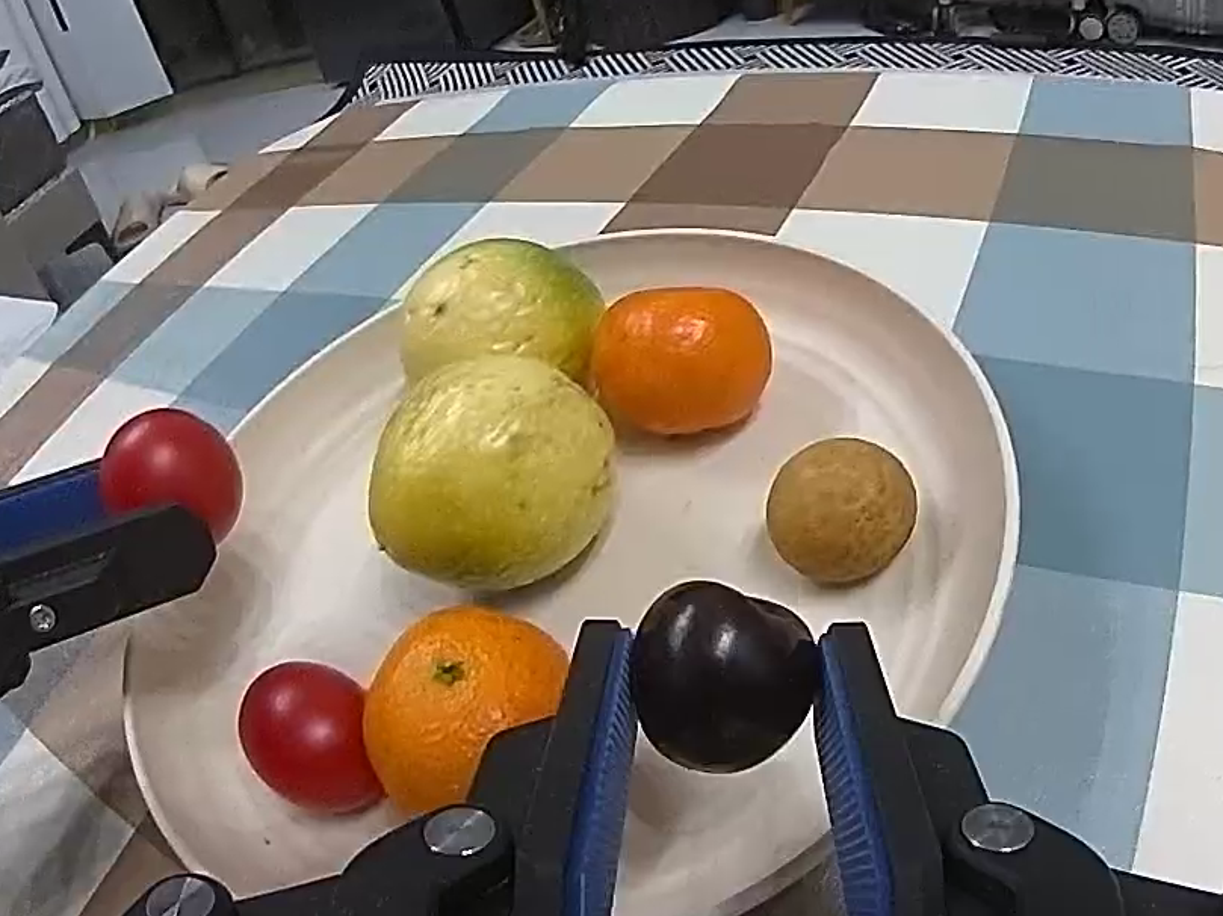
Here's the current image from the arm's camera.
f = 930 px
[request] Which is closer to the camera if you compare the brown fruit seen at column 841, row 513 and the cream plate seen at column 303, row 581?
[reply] brown fruit
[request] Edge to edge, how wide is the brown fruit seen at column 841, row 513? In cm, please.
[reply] 2.9
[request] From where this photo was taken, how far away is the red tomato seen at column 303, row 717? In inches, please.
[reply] 6.1
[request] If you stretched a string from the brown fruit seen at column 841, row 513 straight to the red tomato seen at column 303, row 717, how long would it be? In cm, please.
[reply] 10.9
